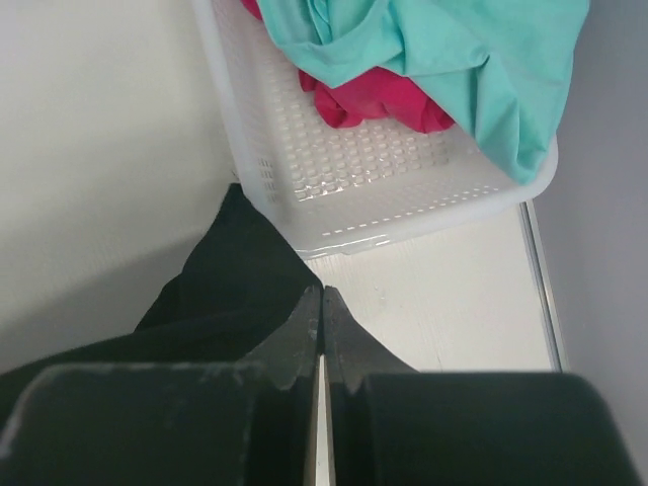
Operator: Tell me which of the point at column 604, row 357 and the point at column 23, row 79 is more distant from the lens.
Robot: Of the point at column 604, row 357 and the point at column 23, row 79, the camera is farther from the point at column 604, row 357.
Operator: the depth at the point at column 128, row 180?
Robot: From the viewpoint of this photo, the point at column 128, row 180 is 374 mm away.
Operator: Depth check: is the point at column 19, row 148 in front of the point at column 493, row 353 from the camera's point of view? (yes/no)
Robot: yes
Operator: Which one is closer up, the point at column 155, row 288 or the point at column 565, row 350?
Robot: Between the point at column 155, row 288 and the point at column 565, row 350, the one more in the foreground is the point at column 155, row 288.
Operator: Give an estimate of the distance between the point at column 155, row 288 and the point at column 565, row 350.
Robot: A string stretched from the point at column 155, row 288 to the point at column 565, row 350 would measure 478 mm.
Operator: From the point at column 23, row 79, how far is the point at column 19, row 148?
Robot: The distance of the point at column 23, row 79 from the point at column 19, row 148 is about 61 mm.
